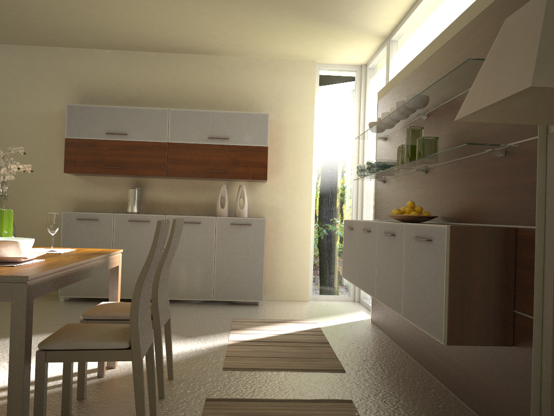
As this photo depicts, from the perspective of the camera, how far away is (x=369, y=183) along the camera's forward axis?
5.78m

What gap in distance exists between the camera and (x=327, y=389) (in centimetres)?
294

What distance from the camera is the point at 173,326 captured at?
14.5 feet

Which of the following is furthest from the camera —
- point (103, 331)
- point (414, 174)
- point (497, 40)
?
point (414, 174)

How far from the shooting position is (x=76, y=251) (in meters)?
3.03

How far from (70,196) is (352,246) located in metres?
3.52

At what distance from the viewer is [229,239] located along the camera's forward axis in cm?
555

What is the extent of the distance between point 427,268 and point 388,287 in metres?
0.71

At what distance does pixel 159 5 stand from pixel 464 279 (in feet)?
12.3

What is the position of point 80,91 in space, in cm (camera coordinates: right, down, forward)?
(-238, -140, 581)

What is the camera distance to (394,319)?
13.5 ft

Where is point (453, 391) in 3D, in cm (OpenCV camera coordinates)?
(108, 112, 294)

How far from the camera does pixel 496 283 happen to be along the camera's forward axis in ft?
7.53

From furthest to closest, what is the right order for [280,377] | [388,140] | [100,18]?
[100,18] > [388,140] > [280,377]

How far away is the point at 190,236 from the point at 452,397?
344 centimetres

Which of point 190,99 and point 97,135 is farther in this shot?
point 190,99

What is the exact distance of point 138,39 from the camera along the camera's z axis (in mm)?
5437

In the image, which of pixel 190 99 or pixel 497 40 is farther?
pixel 190 99

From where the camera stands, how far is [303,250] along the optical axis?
5945 mm

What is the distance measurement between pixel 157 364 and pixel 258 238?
2943 millimetres

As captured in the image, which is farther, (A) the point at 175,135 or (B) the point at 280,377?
(A) the point at 175,135

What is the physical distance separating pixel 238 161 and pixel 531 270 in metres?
3.84

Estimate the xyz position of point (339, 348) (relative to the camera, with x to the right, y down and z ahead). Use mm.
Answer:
(504, 1133, 3872)
